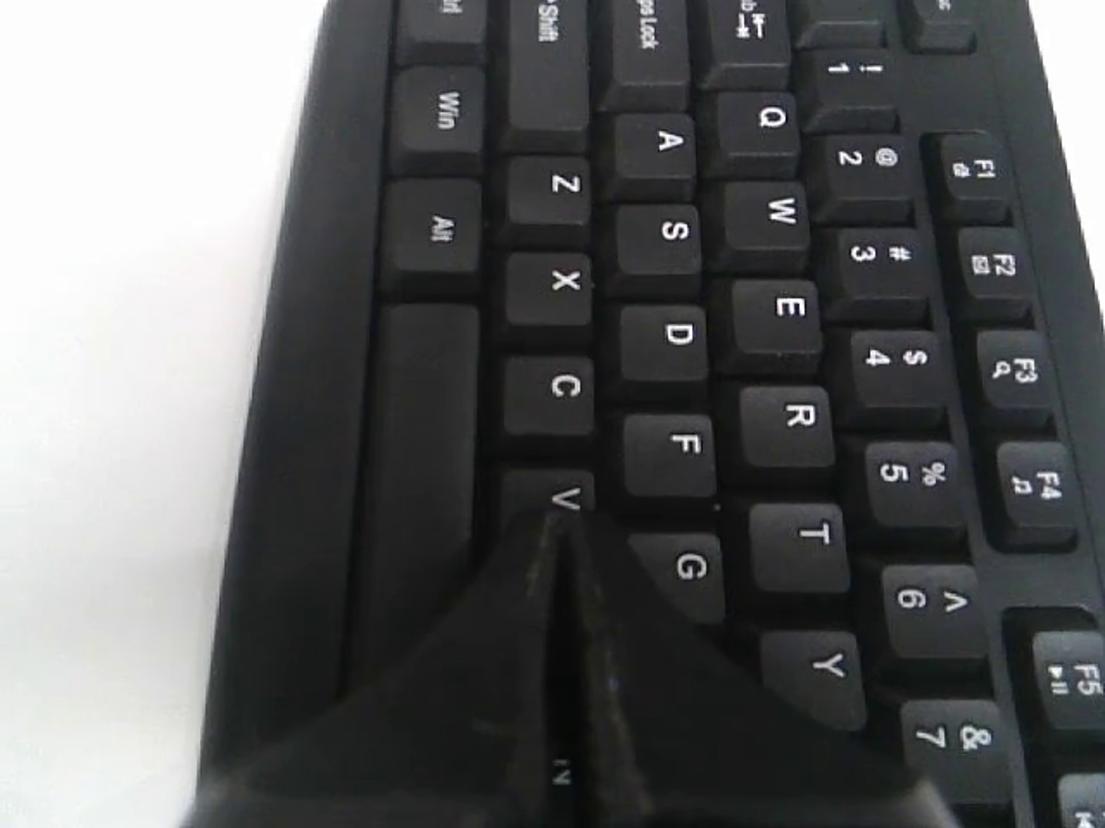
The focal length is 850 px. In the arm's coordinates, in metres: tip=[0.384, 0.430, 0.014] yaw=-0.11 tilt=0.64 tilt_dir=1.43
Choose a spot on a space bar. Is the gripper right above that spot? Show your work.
Space bar: at (413, 485)
Spot straight below the gripper: (560, 618)
Error right in the picture ≈ -0.022 m
Error up in the picture ≈ 0.020 m
Picture right, in the arm's axes = (cos(yaw), sin(yaw)) = (cos(-0.11), sin(-0.11)) = (0.994, -0.110)
Picture up, in the arm's axes = (-sin(yaw), cos(yaw)) = (0.110, 0.994)
Move = error right × picture right + error up × picture up = -0.022 × (0.994, -0.110) + 0.020 × (0.110, 0.994) = (-0.020, 0.022) m
Target = tip + move = (0.384, 0.430) + (-0.020, 0.022) = (0.364, 0.452) m
Distance to move = √((-0.020)² + 0.022²) = 0.030 m
Lined up (within 0.02 m)? 0.030 ≥ 0.02, so no
